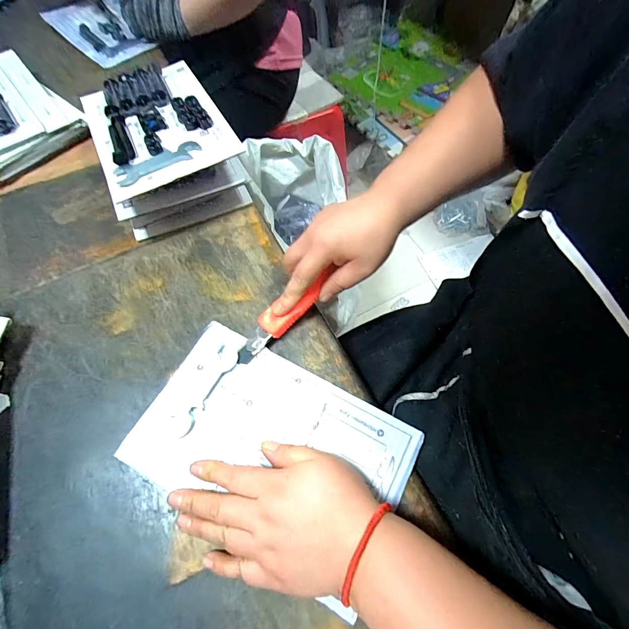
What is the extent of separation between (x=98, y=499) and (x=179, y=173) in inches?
12.65

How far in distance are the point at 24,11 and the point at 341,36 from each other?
158.9 cm

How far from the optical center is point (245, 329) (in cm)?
34.0

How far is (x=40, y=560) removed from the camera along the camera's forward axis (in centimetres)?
25.8

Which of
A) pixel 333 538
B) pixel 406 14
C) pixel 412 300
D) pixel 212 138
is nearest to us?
pixel 333 538

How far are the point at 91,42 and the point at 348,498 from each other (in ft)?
2.771

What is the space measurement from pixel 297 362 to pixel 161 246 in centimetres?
22.6

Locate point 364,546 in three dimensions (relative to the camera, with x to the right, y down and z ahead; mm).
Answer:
(33, 153, 210)

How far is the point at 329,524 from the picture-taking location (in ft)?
0.729

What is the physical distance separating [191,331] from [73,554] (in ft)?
0.678

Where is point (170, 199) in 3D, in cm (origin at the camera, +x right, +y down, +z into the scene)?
(-16.6, -13.2, 36.6)

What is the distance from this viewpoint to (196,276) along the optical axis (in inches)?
14.63

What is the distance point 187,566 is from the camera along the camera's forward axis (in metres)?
0.255

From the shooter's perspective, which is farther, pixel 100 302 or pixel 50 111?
pixel 50 111

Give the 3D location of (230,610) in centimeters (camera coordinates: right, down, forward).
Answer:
(-6.5, 22.8, 24.5)

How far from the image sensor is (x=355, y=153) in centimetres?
140.6

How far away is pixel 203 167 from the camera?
34.5cm

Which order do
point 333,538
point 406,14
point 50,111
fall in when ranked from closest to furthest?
point 333,538
point 50,111
point 406,14

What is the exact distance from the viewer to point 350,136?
55.34 inches

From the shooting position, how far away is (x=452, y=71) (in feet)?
4.558

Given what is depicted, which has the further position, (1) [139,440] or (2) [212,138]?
(2) [212,138]

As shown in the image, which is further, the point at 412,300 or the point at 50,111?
the point at 412,300

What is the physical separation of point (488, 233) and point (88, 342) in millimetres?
1403
